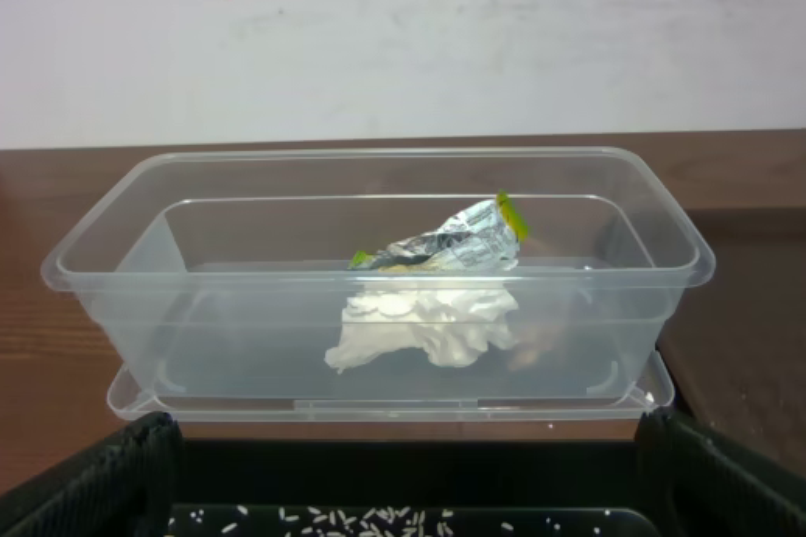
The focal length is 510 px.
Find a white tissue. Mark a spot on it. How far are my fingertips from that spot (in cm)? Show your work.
Where the fingertips would meet: at (401, 436), depth ~ 9.5 cm
White tissue: at (445, 321), depth ~ 24.7 cm
Ahead = object depth - fingertip depth = 24.7 - 9.5 = 15.2 cm
Right of the fingertips ~ 2.0 cm
Down from the fingertips ~ -0.3 cm
Total distance = sqrt(ahead**2 + right**2 + down**2) = sqrt(15.2**2 + 2.0**2 + (-0.3)**2) = 15.3 cm
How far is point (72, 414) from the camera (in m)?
0.298
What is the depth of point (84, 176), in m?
0.563
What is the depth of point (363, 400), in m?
0.288
